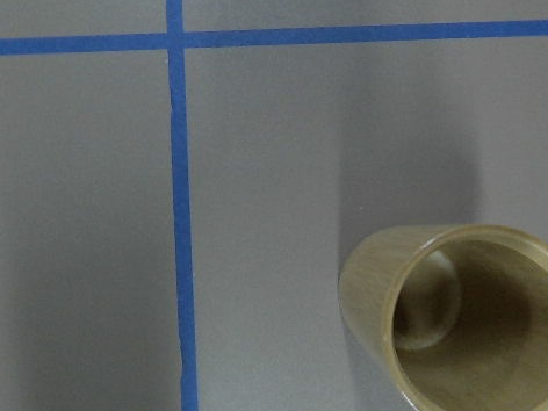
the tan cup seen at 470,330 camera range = 0.296m
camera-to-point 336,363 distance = 0.329m
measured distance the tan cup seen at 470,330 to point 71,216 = 0.245m
